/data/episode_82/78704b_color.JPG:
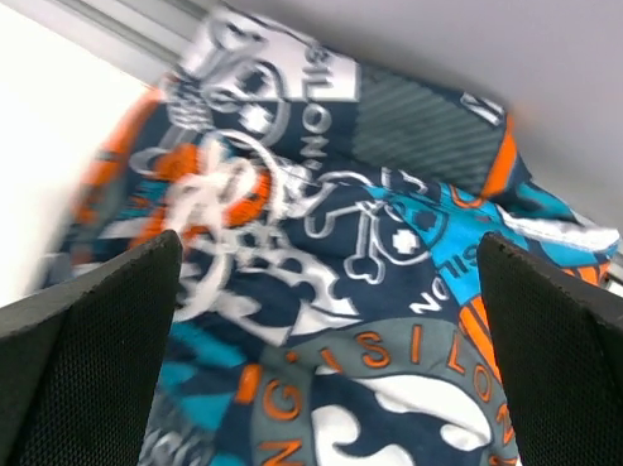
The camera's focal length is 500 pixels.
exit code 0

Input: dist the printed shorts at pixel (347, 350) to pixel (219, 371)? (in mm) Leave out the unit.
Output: 70
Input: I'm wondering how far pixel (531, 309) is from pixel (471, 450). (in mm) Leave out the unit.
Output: 202
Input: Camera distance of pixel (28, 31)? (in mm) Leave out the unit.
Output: 294
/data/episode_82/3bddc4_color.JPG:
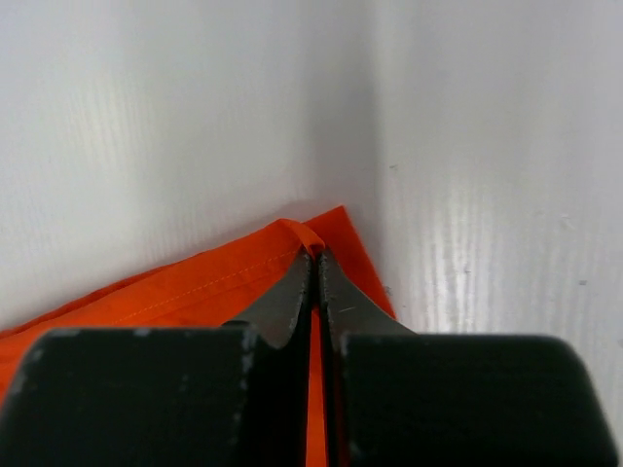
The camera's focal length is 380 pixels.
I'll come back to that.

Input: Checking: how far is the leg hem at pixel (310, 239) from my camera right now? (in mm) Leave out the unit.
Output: 166
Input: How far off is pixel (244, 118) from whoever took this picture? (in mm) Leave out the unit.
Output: 181
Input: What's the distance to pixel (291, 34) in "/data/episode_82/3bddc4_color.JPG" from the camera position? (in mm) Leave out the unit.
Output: 173
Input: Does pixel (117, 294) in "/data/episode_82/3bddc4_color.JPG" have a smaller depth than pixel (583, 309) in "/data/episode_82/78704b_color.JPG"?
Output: no
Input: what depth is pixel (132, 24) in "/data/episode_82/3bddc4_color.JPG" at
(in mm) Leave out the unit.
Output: 181
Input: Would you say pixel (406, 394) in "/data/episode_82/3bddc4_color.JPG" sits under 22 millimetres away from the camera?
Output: no
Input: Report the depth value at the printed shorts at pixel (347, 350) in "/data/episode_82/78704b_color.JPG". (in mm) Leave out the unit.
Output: 268
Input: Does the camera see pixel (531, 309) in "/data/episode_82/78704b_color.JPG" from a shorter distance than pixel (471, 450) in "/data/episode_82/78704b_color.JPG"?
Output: yes
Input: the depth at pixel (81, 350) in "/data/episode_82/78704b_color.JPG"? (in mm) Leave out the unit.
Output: 94
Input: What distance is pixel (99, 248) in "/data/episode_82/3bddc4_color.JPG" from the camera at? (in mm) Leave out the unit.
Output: 200
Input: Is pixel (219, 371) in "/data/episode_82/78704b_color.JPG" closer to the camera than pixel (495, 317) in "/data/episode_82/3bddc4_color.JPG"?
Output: no
